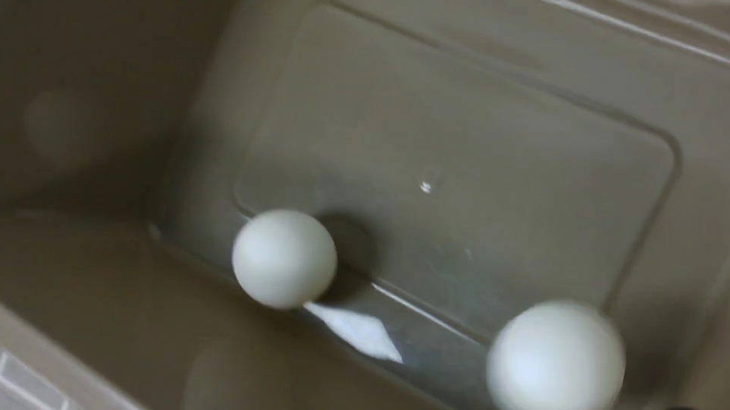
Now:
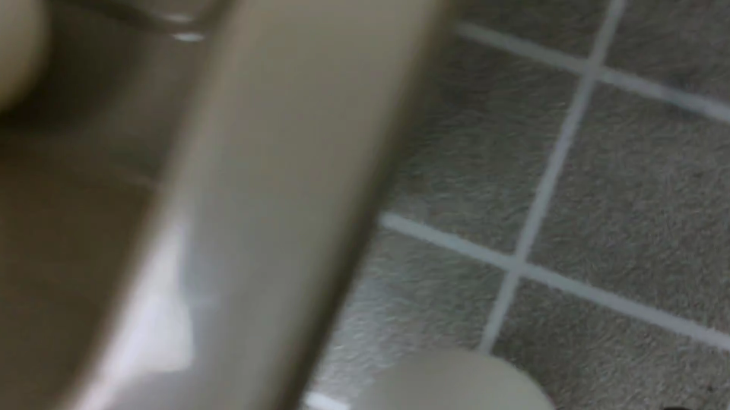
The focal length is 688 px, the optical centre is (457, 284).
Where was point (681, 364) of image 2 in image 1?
out of view
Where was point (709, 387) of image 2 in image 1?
out of view
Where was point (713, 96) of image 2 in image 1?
out of view
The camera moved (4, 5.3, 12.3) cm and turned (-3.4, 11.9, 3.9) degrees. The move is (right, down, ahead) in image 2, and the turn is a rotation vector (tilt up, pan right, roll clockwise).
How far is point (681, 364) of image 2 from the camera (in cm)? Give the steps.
Match in image 1: out of view, so can't triangulate
Estimated depth ~ 13.4 cm
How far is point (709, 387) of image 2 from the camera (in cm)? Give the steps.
Match in image 1: out of view, so can't triangulate
Estimated depth ~ 13.4 cm
